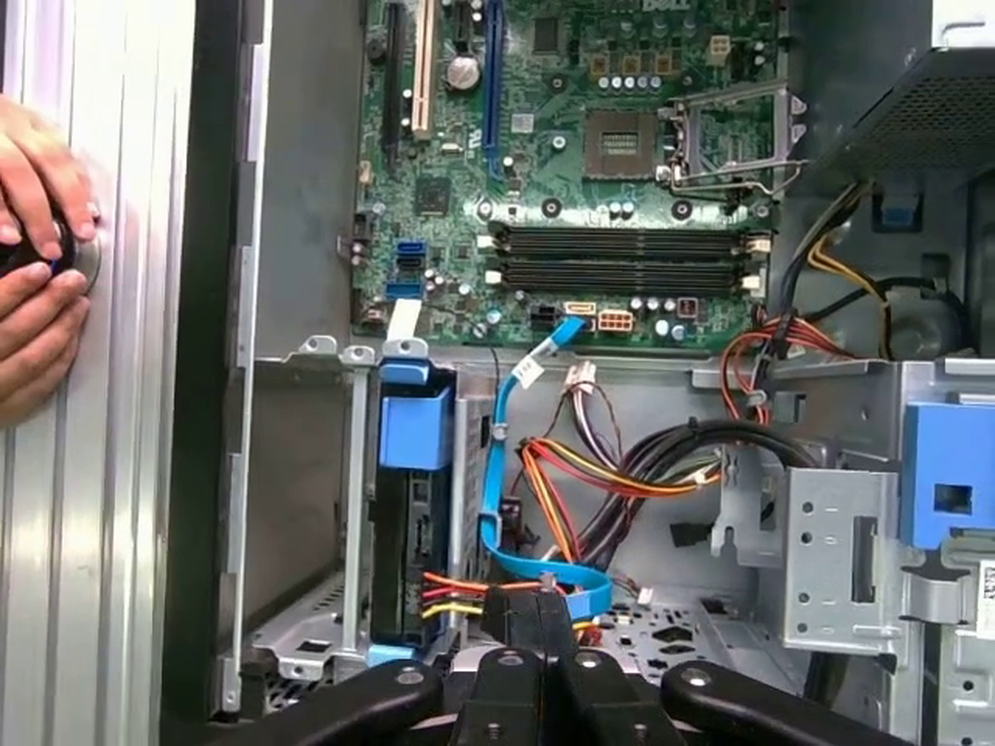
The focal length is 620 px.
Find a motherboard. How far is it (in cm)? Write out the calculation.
Pixel: (571, 156)
Edges: (361, 162), (784, 179)
Apparent span = sqrt((784 - 361)^2 + (179 - 162)^2) = 423 px
Real span: about 24.3 cm
Distance from the camera = focal length * real span / apparent span = 620 * 24.3 / 423 = 35.6 cm
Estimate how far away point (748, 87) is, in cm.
33.5
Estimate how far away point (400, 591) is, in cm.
23.1
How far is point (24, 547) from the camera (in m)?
0.423
